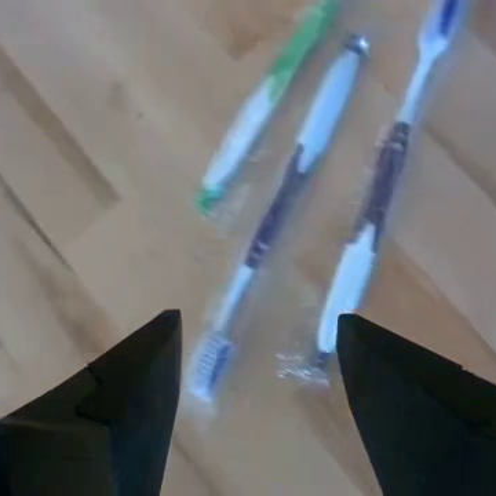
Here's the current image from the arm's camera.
Prompt: In the image from the wrist camera, what shift lines the gripper up on the toothbrush @ (334, 91)? (in m) Format: JSON Positive means left and up.
Response: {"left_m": -0.043, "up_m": 0.055}

Prompt: Could you estimate how far the toothbrush @ (334, 91) is from the camera? (in m) Format: JSON
Response: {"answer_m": 0.211}

